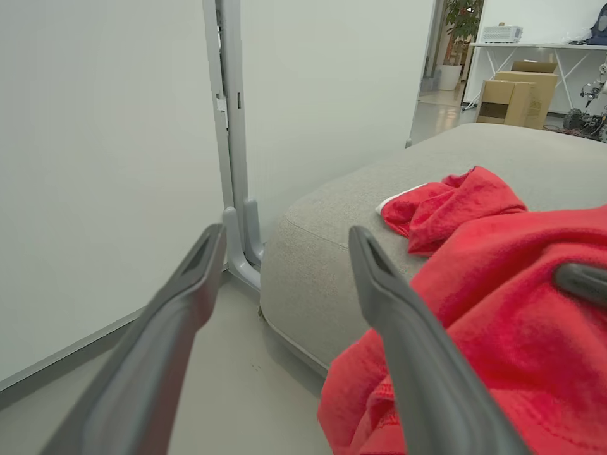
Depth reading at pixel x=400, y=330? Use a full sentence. Seen from the camera, pixel x=400, y=330 lies at a depth of 7.2 cm.
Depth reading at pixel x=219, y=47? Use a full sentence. Seen from the camera, pixel x=219, y=47 lies at a depth of 61.0 cm.
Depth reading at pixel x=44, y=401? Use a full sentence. Seen from the camera, pixel x=44, y=401 lies at a depth of 53.4 cm.
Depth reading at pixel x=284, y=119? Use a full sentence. Seen from the camera, pixel x=284, y=119 lies at a depth of 80.0 cm.
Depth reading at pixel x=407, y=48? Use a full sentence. Seen from the camera, pixel x=407, y=48 lies at a depth of 113.3 cm.
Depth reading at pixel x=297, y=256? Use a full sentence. Seen from the camera, pixel x=297, y=256 lies at a depth of 49.3 cm.
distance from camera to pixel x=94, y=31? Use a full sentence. The depth of pixel x=94, y=31 is 42.5 cm.
